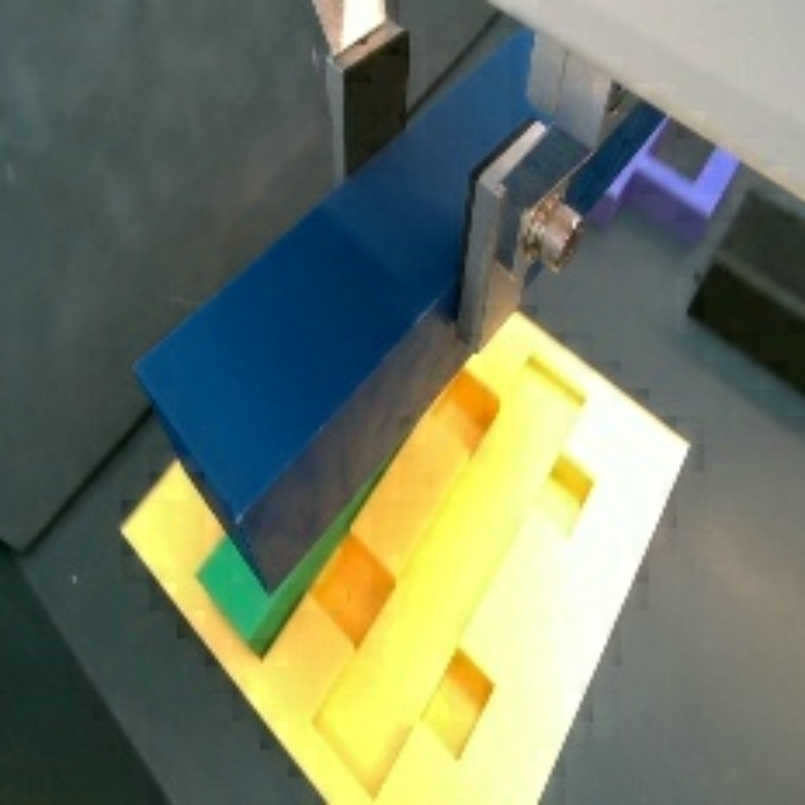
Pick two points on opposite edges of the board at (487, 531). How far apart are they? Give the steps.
Physical size: about 24.9 cm
Endpoints: (254, 710), (645, 411)
Apparent size = sqrt((645 - 254)^2 + (710 - 411)^2) = 492 px
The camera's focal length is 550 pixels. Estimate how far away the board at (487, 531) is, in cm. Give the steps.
Depth = focal length * physical size / apparent size = 550 * 24.9 / 492 = 27.8 cm
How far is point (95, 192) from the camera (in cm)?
35.8
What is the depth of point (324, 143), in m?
0.454
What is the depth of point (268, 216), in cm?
42.7
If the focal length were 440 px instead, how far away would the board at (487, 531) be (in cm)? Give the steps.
Depth = focal length * physical size / apparent size = 440 * 24.9 / 492 = 22.3 cm
